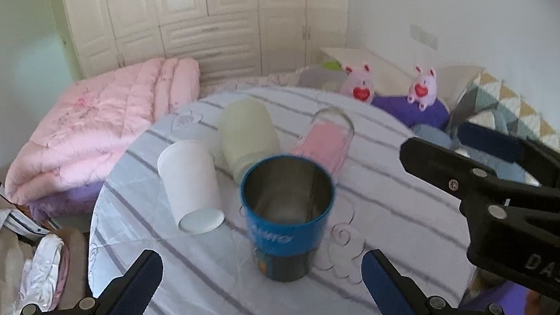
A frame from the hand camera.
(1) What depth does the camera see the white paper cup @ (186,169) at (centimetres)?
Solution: 25.5 cm.
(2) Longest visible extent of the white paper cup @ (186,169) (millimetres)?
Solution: 109 mm.
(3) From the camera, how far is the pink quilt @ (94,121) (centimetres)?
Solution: 77.7 cm.
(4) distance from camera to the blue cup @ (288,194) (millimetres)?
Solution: 210 mm.
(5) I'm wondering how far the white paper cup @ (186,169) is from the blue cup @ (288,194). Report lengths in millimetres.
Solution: 117 mm.
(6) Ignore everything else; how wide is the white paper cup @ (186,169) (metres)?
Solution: 0.058 m.
